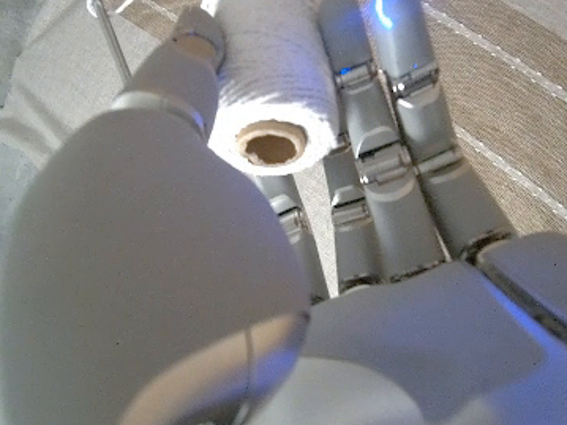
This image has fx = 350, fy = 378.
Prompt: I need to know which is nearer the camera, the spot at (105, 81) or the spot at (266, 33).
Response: The spot at (266, 33).

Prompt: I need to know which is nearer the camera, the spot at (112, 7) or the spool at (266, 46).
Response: The spool at (266, 46).

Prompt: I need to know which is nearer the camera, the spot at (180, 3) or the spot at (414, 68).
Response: The spot at (414, 68).

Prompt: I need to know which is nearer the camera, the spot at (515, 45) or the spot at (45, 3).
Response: The spot at (515, 45).

